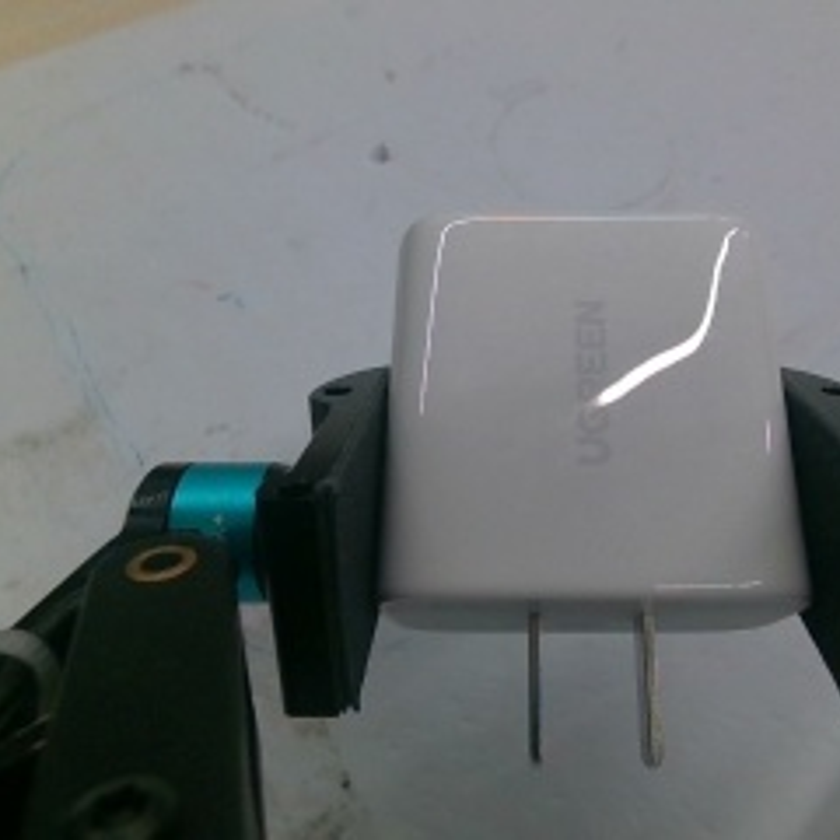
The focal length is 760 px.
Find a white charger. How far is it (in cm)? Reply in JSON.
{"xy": [589, 495], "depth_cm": 8.9}
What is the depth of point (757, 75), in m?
0.225
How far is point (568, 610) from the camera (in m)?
0.087
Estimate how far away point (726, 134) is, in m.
0.212
